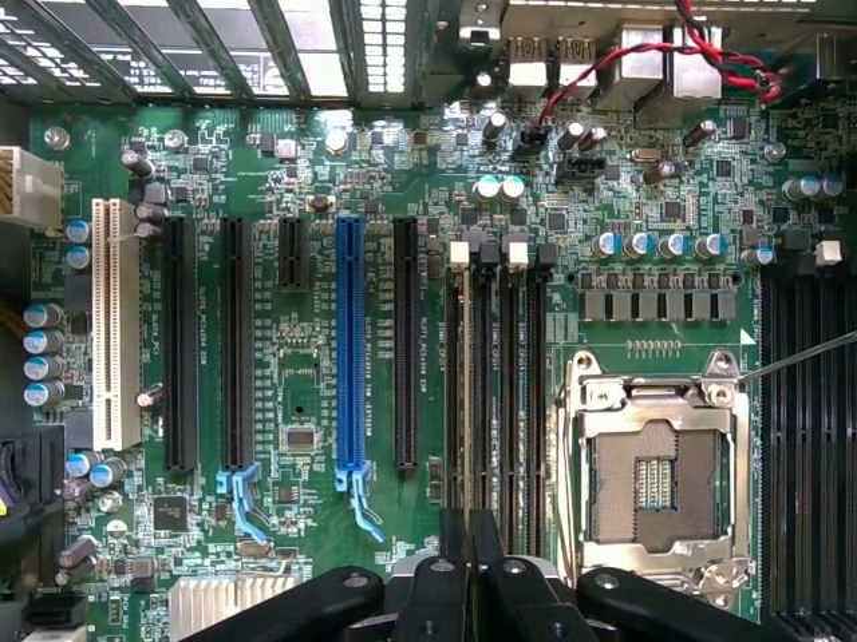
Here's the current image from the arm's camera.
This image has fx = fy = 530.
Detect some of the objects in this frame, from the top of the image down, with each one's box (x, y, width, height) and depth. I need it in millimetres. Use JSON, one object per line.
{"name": "cylindrical capacitor", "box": [482, 111, 26, 31], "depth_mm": 190}
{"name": "cylindrical capacitor", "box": [682, 119, 36, 29], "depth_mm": 194}
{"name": "cylindrical capacitor", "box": [557, 122, 28, 29], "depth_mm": 191}
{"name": "cylindrical capacitor", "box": [578, 126, 30, 26], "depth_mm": 191}
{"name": "cylindrical capacitor", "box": [121, 150, 33, 29], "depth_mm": 182}
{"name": "cylindrical capacitor", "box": [782, 175, 39, 26], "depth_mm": 201}
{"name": "white PCI slot", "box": [91, 199, 51, 252], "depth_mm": 179}
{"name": "blue PCIe slot", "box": [335, 215, 48, 327], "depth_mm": 188}
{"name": "black RAM slot", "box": [161, 217, 39, 255], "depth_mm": 190}
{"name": "black PCIe slot", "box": [221, 218, 33, 253], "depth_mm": 191}
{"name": "black PCIe slot", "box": [392, 218, 28, 253], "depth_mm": 196}
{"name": "cylindrical capacitor", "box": [66, 219, 25, 26], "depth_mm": 185}
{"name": "cylindrical capacitor", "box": [657, 233, 29, 25], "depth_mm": 198}
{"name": "cylindrical capacitor", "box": [694, 234, 30, 25], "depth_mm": 198}
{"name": "cylindrical capacitor", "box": [23, 304, 40, 25], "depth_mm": 184}
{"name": "cylindrical capacitor", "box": [23, 329, 40, 25], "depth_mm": 182}
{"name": "cylindrical capacitor", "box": [24, 356, 40, 25], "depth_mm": 183}
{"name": "cylindrical capacitor", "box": [23, 381, 41, 27], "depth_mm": 183}
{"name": "cylindrical capacitor", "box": [90, 457, 37, 31], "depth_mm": 185}
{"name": "cylindrical capacitor", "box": [58, 535, 38, 35], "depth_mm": 188}

